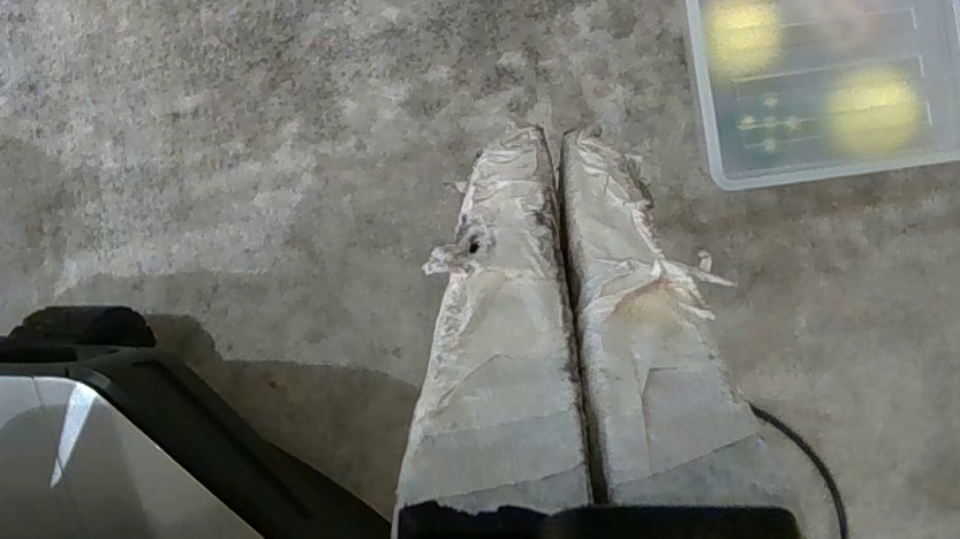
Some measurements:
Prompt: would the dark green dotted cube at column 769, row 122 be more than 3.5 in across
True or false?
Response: False

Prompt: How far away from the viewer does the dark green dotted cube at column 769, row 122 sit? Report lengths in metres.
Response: The camera is 0.531 m from the dark green dotted cube at column 769, row 122.

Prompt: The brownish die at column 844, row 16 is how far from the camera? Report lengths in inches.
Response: Looks like 20.8 in.

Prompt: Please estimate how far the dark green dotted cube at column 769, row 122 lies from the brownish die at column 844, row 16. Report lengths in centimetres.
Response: That's roughly 9.3 cm.

